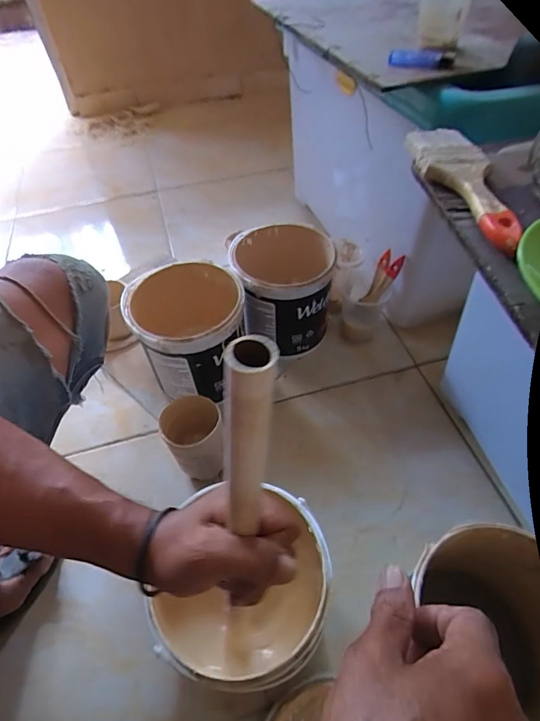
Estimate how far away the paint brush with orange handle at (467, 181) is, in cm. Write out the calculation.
Opposite edges: (408, 134), (520, 238)
True span ≈ 14.1 cm
Span in pixels = √((520 - 408)² + (238 - 134)²) = 153 px
Focal length ≈ 420 px
Distance from the camera = focal length · true span / span in pixels = 420 · 14.1 / 153 = 38.7 cm
